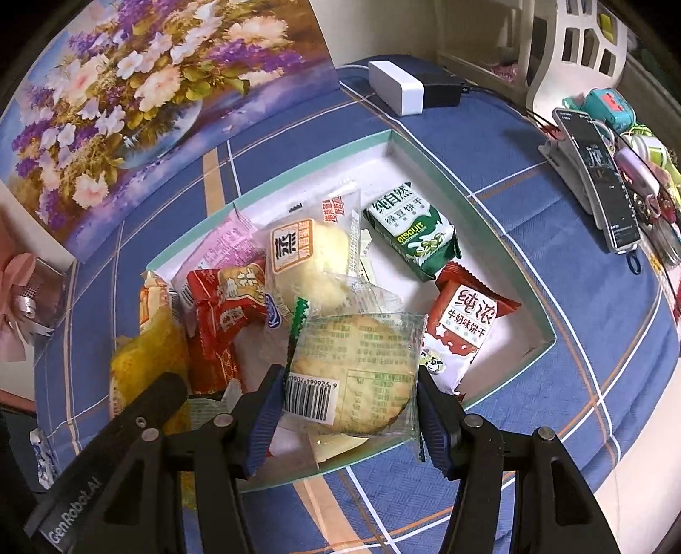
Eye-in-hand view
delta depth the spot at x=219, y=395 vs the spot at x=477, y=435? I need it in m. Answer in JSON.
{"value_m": 0.099}
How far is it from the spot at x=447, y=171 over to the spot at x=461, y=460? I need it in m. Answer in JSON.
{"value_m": 0.240}
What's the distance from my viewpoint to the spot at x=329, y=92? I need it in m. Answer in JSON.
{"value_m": 0.308}
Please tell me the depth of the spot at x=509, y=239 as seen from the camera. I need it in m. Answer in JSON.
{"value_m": 0.184}
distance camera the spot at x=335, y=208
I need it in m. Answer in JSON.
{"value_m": 0.144}
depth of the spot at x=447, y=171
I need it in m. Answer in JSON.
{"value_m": 0.217}
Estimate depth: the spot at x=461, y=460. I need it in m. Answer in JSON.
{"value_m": 0.062}
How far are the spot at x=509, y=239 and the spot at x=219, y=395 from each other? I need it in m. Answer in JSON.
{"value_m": 0.259}
